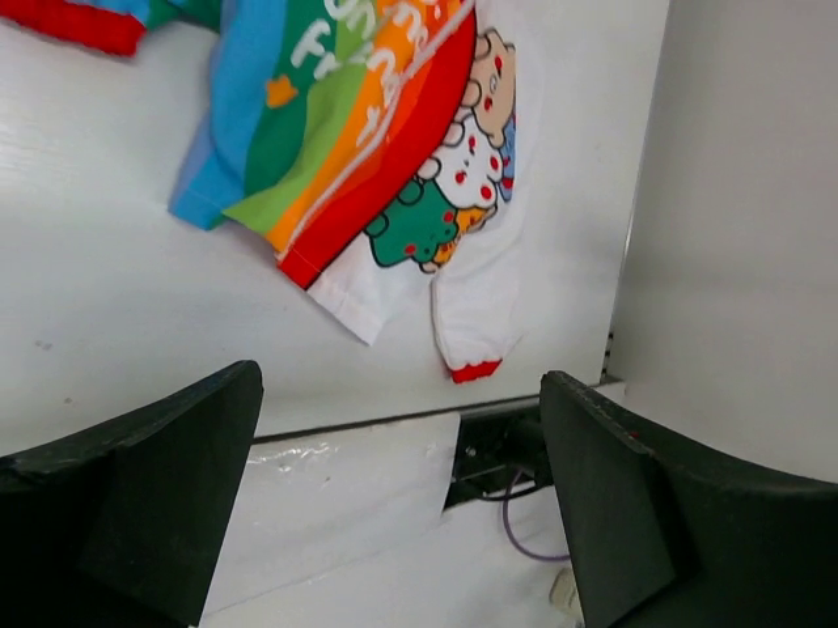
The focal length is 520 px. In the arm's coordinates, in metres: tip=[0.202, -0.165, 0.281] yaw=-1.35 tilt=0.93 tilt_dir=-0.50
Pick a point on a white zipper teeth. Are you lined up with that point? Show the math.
White zipper teeth: at (452, 25)
Going straight down, the gripper lands at: (148, 271)
Gap right in the image ~ 0.219 m
Gap up in the image ~ 0.181 m
Image right, in the arm's axes = (cos(yaw), sin(yaw)) = (cos(-1.35), sin(-1.35)) = (0.219, -0.976)
Image up, in the arm's axes = (-sin(yaw), cos(yaw)) = (0.976, 0.219)
Move = gap right * image right + gap up * image up = 0.219 * (0.219, -0.976) + 0.181 * (0.976, 0.219) = (0.225, -0.174) m
Target = tip + move = (0.202, -0.165) + (0.225, -0.174) = (0.427, -0.339) m
Distance to move = sqrt(0.225**2 + (-0.174)**2) = 0.284 m
Lined up (within 0.02 m)? 0.284 >= 0.02, so no
